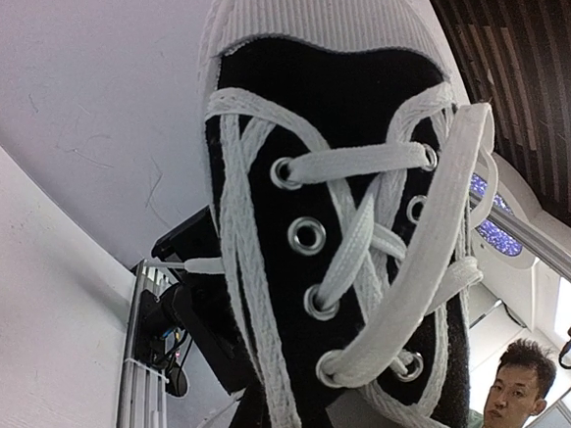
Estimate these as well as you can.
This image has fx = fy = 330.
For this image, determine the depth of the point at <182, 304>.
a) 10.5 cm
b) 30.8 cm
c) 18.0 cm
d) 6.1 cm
c
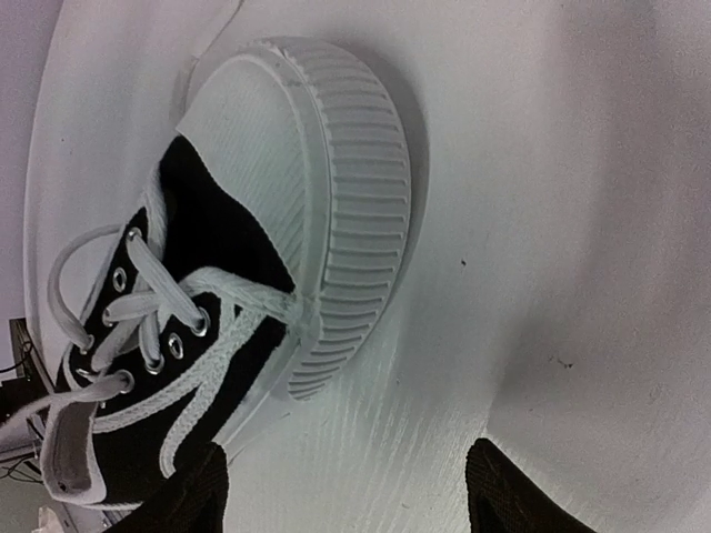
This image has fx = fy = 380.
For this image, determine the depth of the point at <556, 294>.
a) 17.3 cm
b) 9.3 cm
b
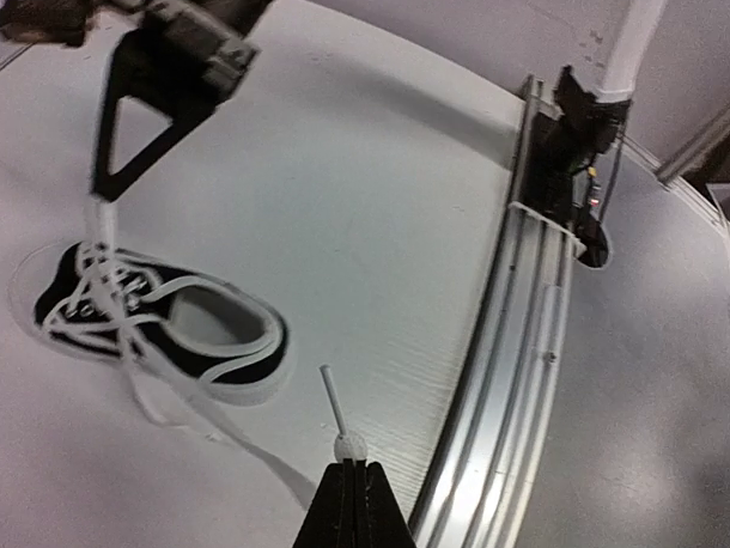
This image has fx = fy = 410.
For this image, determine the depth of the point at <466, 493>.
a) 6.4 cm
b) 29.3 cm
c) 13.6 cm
b
